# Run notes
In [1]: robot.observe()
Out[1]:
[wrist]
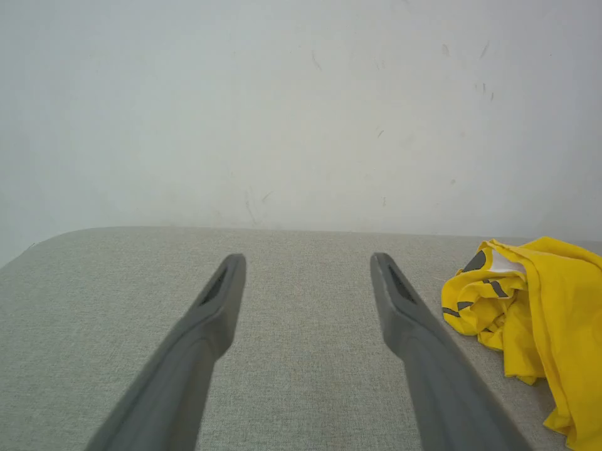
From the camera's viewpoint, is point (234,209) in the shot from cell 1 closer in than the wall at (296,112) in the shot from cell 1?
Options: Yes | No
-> No
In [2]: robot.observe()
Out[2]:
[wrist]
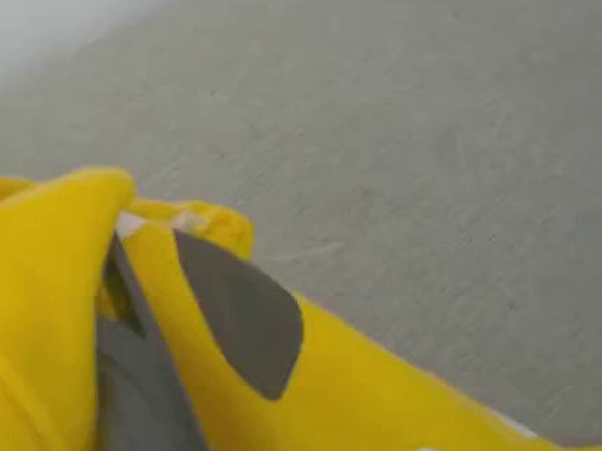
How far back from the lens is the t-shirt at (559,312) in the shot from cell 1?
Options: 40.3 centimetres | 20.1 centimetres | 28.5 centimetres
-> 20.1 centimetres
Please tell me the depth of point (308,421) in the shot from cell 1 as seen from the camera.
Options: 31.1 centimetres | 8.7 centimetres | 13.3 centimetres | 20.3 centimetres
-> 20.3 centimetres
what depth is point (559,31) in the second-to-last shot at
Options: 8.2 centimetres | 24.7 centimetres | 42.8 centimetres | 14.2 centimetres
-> 42.8 centimetres
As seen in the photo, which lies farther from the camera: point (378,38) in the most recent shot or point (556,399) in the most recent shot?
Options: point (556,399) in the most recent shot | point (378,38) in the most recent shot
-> point (378,38) in the most recent shot
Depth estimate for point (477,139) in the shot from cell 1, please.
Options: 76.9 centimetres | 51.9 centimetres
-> 51.9 centimetres
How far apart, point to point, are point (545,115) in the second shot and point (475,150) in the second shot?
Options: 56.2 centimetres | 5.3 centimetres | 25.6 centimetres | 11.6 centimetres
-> 5.3 centimetres
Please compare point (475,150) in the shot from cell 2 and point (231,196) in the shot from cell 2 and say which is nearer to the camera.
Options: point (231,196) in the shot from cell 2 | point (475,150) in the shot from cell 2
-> point (231,196) in the shot from cell 2
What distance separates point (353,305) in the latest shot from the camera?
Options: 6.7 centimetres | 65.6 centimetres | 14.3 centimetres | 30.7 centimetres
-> 30.7 centimetres
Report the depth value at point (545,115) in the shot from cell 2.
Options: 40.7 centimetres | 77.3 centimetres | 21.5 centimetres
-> 40.7 centimetres
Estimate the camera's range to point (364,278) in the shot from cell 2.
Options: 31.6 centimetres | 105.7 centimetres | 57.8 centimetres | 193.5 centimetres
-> 31.6 centimetres
